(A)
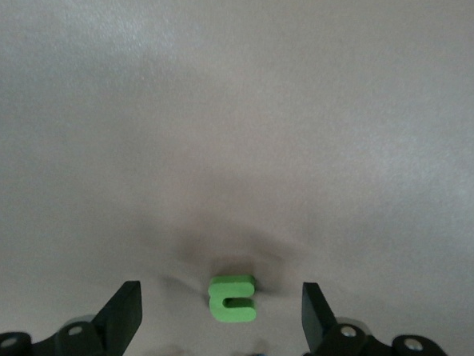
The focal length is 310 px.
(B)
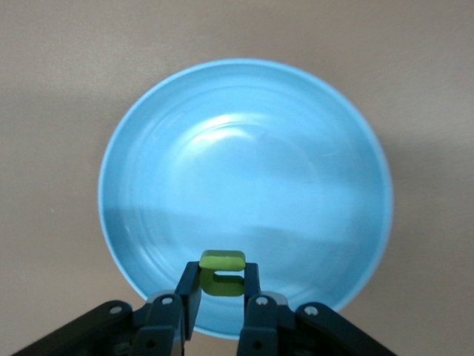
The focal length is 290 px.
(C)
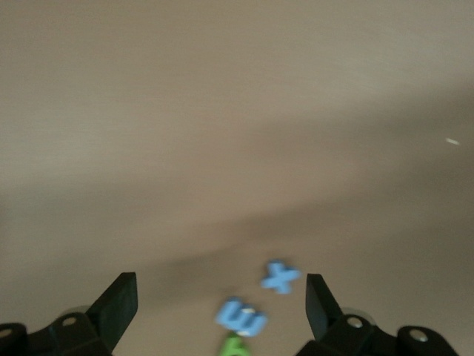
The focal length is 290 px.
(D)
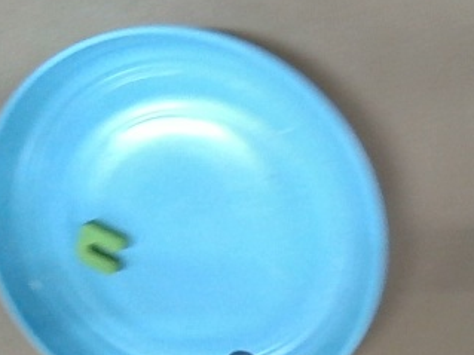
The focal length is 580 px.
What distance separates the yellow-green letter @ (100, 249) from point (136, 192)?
37 mm
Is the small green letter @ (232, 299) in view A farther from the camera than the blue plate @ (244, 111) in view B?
no
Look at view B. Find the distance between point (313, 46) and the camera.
194 mm
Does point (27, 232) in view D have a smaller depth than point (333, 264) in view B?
no
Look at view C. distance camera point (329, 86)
227 mm
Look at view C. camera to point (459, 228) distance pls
253 mm
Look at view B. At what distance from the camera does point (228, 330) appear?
215 mm
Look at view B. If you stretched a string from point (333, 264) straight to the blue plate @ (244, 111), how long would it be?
130 mm
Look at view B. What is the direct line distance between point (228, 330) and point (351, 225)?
121 mm
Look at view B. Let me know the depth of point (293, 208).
213 mm
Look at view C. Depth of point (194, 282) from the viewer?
246 mm
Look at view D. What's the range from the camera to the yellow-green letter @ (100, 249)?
307 mm
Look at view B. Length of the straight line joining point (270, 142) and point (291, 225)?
64 mm
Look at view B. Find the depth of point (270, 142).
204 mm
